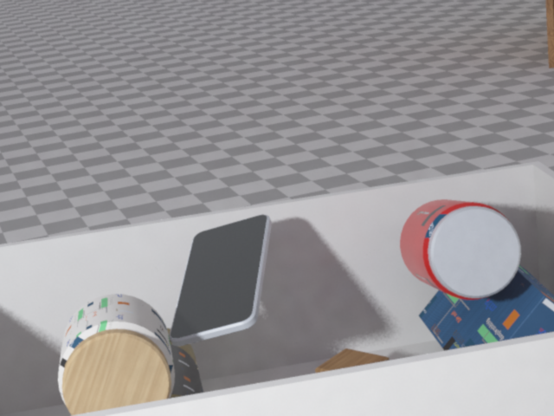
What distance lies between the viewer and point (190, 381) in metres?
1.04

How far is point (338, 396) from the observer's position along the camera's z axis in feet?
2.56

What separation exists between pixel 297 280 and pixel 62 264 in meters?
0.23

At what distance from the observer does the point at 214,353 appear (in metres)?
1.18

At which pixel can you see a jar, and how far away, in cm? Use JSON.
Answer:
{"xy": [114, 355], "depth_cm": 89.7}

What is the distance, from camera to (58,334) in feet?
3.78

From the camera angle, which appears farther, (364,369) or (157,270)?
(157,270)

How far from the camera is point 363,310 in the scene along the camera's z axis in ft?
3.92

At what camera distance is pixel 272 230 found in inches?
45.57

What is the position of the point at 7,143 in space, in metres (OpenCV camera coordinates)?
(-0.515, -0.123, 2.314)

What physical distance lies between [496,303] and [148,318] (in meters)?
0.31

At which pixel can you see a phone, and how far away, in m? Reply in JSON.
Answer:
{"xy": [222, 281], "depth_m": 1.030}

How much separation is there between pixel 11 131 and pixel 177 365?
1.46 metres

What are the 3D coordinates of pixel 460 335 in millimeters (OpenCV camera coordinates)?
(164, 115, 1082)

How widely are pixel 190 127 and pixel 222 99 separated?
0.23m

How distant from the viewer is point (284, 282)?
3.851 feet

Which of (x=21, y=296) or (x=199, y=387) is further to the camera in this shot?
(x=21, y=296)

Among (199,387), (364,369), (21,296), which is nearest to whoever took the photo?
(364,369)

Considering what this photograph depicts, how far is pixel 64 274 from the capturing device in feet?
3.73
